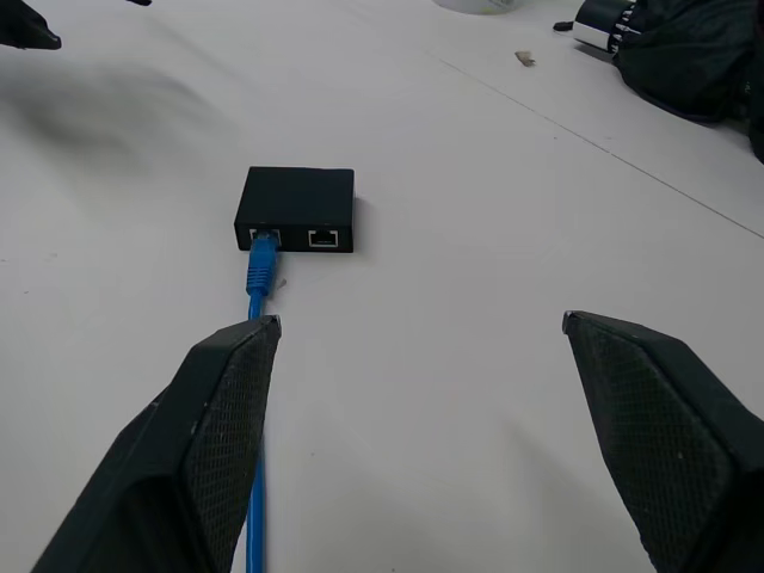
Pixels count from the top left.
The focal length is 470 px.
Input: Teleop here, how wide is the small black box so I can set the jaws? Answer in centimeters. No need to be exact.
Output: 5
Input: Estimate depth: the small black box. Answer in centimeters. No need to be exact.
Output: 22
